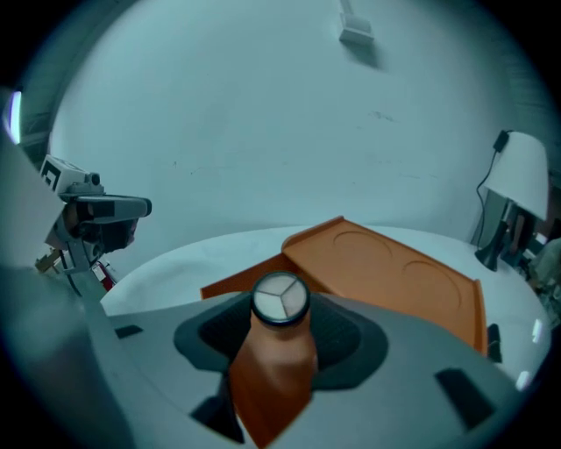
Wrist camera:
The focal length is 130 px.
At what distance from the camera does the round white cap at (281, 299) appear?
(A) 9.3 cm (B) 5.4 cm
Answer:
A
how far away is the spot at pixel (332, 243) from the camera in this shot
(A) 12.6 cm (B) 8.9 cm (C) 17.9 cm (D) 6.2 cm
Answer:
C
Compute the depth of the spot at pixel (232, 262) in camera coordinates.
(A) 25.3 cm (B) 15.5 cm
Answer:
A
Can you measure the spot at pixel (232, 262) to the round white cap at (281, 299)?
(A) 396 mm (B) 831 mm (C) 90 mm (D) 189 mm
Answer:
D
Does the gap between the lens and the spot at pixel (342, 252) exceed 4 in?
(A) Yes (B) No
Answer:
A
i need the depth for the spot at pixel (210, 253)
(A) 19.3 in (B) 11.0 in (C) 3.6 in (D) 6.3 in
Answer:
B
